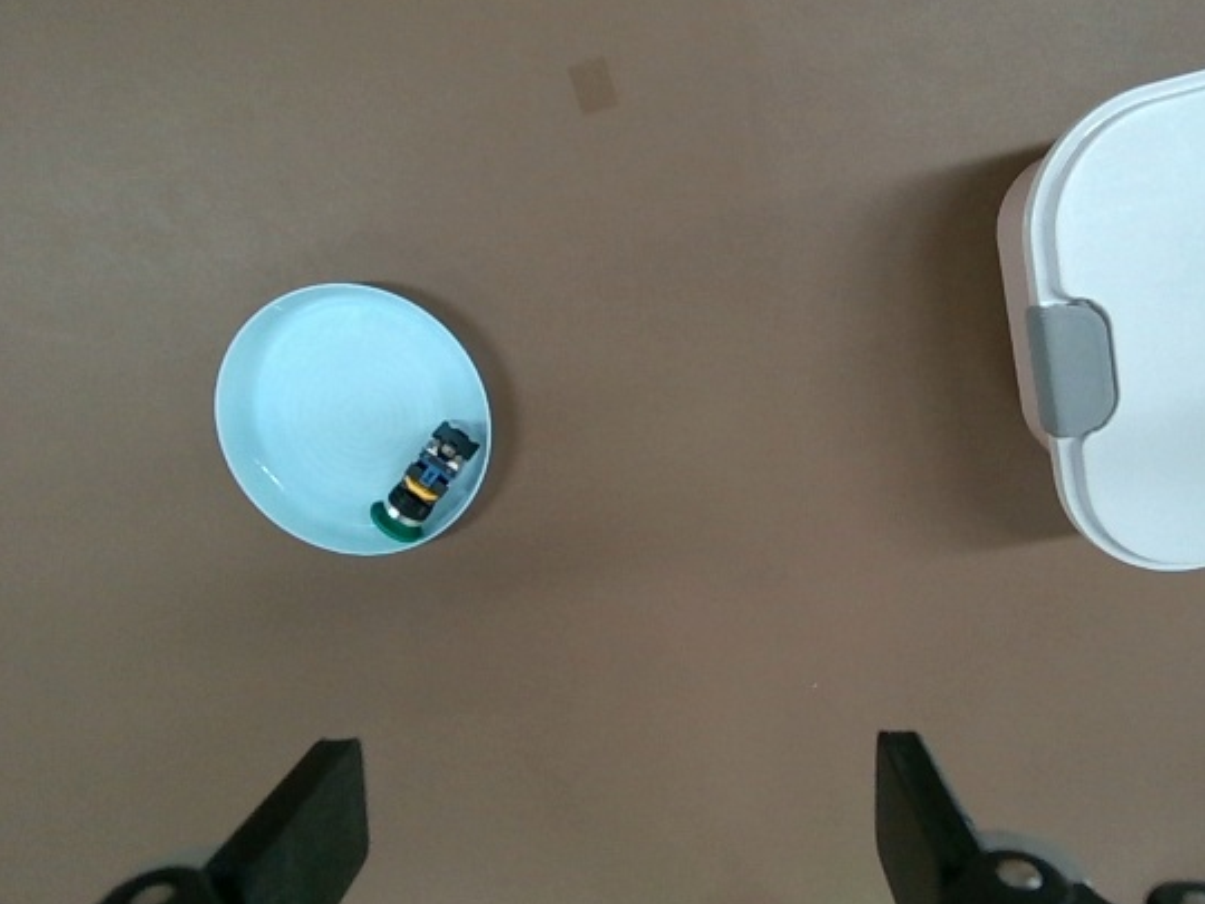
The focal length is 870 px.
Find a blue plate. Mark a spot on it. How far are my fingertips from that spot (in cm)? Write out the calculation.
Where the fingertips would meet: at (626, 749), depth ≈ 16.4 cm
Blue plate: at (344, 373), depth ≈ 58.0 cm
Forward = object depth - fingertip depth = 58.0 - 16.4 = 41.6 cm
Right of the fingertips ≈ -21.6 cm
Down from the fingertips ≈ -9.5 cm
Distance = √(forward² + right² + down²) = √(41.6² + (-21.6)² + (-9.5)²) = 47.8 cm
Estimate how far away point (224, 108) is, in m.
0.54
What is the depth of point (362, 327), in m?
0.57
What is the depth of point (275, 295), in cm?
57.1
